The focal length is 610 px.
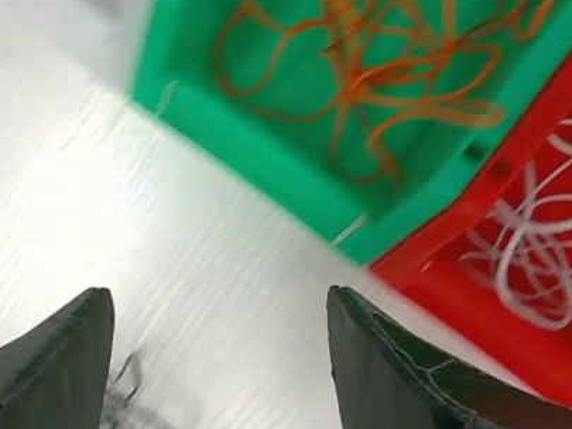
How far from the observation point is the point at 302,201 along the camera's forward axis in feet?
0.820

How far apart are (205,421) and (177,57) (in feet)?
0.572

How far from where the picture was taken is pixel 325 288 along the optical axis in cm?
28.9

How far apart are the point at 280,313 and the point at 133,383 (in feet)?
0.266

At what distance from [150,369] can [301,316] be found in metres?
0.079

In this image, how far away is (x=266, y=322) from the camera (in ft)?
0.954

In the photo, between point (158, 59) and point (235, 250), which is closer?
point (158, 59)

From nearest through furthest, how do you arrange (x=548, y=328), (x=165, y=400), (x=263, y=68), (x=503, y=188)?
1. (x=503, y=188)
2. (x=548, y=328)
3. (x=263, y=68)
4. (x=165, y=400)

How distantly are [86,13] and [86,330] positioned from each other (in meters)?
0.206

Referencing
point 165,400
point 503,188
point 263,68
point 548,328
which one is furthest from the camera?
point 165,400

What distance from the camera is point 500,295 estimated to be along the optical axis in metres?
0.247

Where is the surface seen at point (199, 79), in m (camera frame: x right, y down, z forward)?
(-0.037, -0.056, 0.254)

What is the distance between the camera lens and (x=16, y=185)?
0.938ft

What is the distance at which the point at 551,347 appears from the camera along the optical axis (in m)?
0.250

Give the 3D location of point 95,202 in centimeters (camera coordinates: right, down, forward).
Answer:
(-9.2, -0.6, 28.6)

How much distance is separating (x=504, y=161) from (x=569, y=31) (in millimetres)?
44

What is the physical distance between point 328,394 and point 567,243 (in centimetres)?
12.5

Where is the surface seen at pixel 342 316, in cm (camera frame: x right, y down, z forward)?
(1.2, 2.2, 13.3)

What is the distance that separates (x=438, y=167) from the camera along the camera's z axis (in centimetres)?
21.2

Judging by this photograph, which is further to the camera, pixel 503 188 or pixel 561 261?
pixel 561 261

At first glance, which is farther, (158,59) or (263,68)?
(263,68)

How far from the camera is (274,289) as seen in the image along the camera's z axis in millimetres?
290

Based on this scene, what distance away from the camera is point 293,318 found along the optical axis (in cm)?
29.1
